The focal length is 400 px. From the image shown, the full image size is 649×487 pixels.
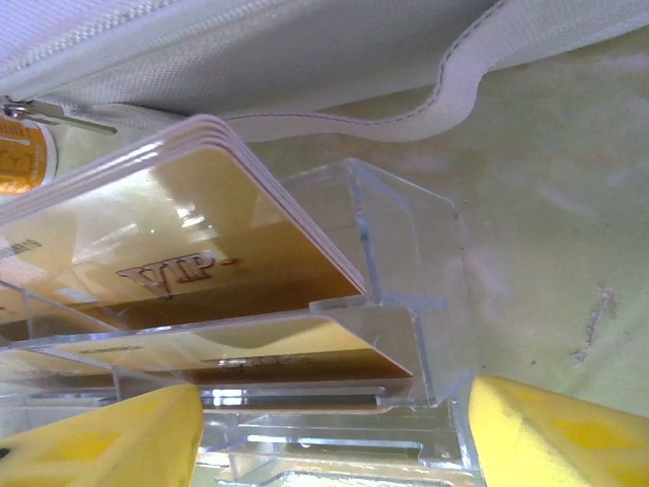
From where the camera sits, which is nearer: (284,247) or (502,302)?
(284,247)

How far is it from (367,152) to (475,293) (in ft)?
0.229

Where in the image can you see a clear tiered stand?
(406, 304)

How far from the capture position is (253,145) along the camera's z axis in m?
0.188

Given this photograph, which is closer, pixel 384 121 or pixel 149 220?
pixel 149 220

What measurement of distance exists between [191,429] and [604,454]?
0.259ft

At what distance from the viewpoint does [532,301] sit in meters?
0.138

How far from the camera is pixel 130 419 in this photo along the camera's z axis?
0.074m

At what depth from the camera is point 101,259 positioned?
0.285 feet

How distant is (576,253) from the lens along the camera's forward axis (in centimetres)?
13.2

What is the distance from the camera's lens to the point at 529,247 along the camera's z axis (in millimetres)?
138

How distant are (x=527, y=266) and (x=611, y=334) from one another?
3.3 cm

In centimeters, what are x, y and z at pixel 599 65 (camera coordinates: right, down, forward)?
(8.9, -5.8, 12.7)

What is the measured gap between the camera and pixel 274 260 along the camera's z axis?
0.079 m

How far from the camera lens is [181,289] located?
9.5 cm

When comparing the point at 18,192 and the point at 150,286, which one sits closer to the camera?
the point at 150,286

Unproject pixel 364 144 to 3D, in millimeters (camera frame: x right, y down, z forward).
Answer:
(15, -41, 163)

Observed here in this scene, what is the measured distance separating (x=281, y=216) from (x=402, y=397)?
0.187 feet
